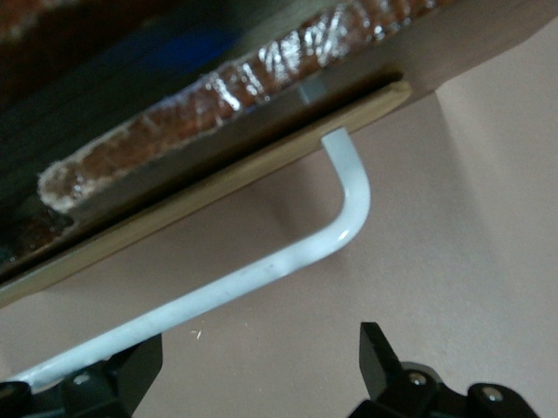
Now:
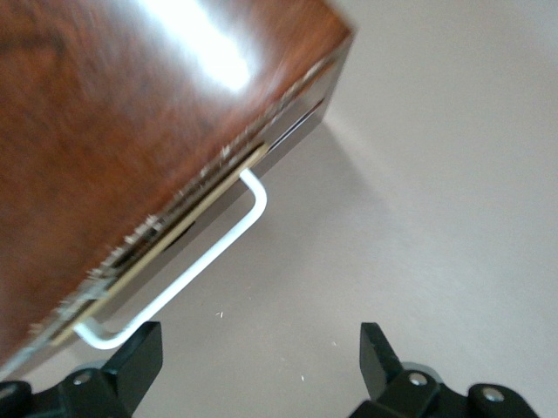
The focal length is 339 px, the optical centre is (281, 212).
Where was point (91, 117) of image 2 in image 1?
out of view
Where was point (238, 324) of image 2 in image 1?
[219, 356]
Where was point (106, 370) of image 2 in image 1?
on the gripper
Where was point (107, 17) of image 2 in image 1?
out of view
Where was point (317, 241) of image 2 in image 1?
[373, 273]
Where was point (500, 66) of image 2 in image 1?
out of view
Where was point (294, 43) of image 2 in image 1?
out of view
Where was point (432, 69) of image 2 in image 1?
out of view
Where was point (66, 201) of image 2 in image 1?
out of view
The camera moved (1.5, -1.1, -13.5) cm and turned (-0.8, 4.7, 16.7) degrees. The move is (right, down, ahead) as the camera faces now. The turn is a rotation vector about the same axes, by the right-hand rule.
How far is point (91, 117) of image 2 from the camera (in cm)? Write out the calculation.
Match in image 1: out of view, so can't triangulate
Depth by eye ≈ 17.2 cm
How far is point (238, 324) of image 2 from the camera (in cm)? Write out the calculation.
Match in image 1: (219, 356)
Lens distortion: small
Corrected for the turn = (219, 356) rotated by (0.8, -4.7, -16.7) degrees = (235, 368)
Shift in y = 368 - 324 = 44 px
Pixels from centre = 368 - 212 = 156 px
Depth = (focal length * move down - pixels from centre * move ahead) / shift = (339 * (-1.1) - 156 * (-13.5)) / 44 = (-372.9 - (-2106)) / 44 = 1733.1 / 44 = 39.4 cm
